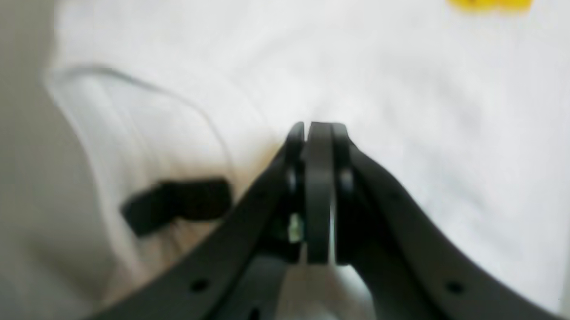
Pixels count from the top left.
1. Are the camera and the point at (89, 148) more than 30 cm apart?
no
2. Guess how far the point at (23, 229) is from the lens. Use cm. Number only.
20.8
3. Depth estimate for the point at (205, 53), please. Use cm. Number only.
17.9
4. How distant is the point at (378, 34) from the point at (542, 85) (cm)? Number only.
8.5
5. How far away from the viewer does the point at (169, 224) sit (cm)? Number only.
17.9
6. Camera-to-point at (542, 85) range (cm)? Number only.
15.1
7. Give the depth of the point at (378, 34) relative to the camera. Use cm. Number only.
16.5
